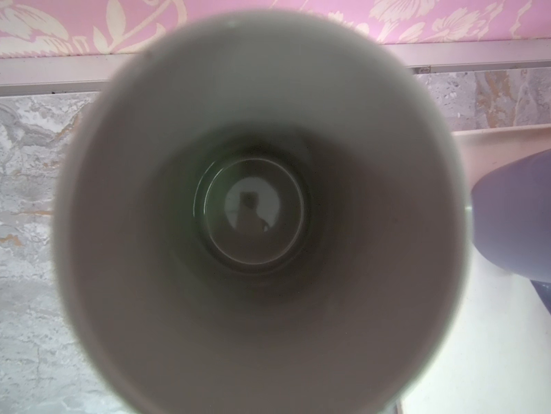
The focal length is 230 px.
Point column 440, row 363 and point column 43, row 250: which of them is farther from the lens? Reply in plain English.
Seen from the camera, of point column 440, row 363 and point column 43, row 250 the further one is point column 440, row 363.
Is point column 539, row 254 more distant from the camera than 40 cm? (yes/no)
no
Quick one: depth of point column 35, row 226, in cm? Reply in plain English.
From the viewpoint of this photo, point column 35, row 226 is 15.2 cm away.
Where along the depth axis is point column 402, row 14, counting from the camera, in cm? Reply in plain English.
The camera sees point column 402, row 14 at a depth of 18.3 cm.
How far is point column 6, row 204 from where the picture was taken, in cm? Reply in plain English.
Along the camera's viewing axis, point column 6, row 204 is 15.1 cm out.
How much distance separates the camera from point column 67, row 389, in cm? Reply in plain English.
Relative to the camera, point column 67, row 389 sits at a depth of 14.8 cm.
